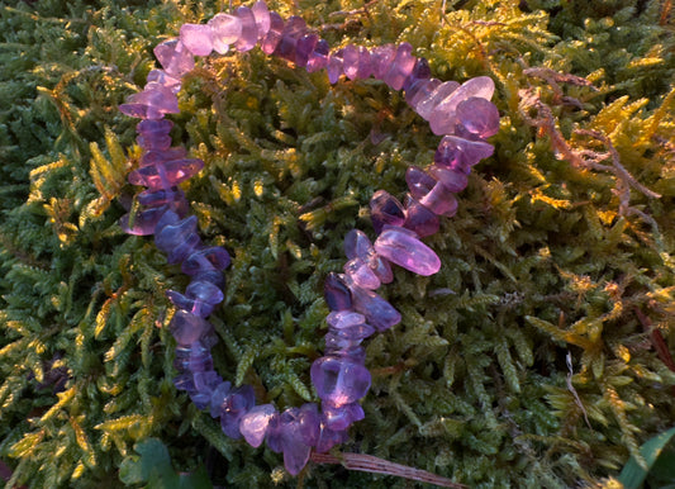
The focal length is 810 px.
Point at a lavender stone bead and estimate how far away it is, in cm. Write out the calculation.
Location: (407, 251)
Opposite edges: (379, 236), (440, 269)
Span in the image = sqrt((440 - 379)^2 + (269 - 236)^2) = 69 px
True span: about 1.2 cm
Distance = focal length * true span / span in the image = 810 * 1.2 / 69 = 14.1 cm
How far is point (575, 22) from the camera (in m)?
0.164
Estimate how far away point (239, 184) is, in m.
0.149
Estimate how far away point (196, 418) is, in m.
0.138
